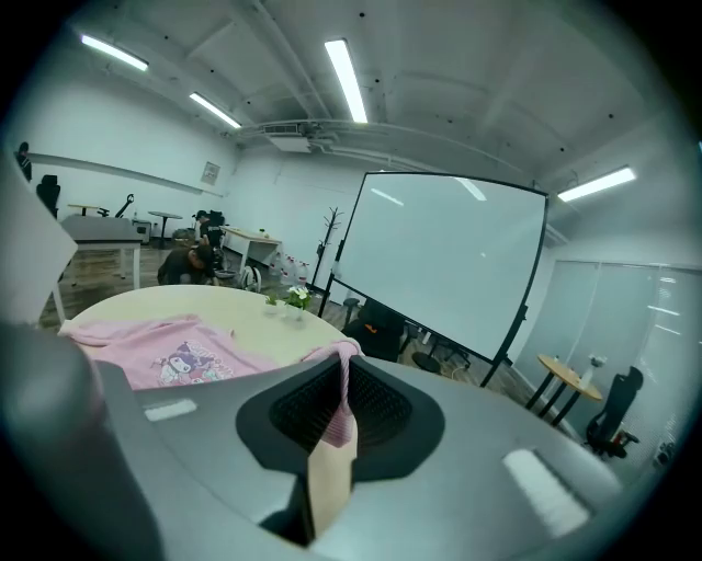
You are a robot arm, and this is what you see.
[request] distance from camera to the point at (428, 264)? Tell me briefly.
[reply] It's about 866 mm away.
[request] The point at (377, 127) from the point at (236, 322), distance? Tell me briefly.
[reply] Best guess: 3531 mm.
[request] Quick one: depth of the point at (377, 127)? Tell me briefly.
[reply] The camera is 2383 mm from the point at (377, 127).
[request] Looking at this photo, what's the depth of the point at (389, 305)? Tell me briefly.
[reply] The point at (389, 305) sits about 1003 mm away.
